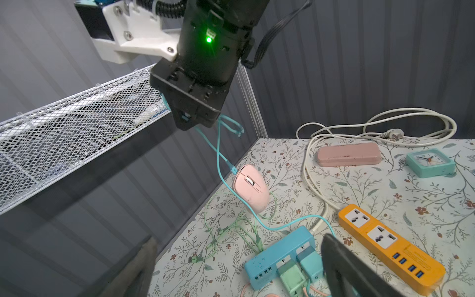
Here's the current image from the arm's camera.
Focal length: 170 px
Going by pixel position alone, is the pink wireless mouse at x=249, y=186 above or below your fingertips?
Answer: above
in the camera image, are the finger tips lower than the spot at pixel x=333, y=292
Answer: no
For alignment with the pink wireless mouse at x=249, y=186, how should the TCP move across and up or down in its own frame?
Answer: right by 22 mm, down by 107 mm
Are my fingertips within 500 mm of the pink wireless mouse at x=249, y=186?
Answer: yes
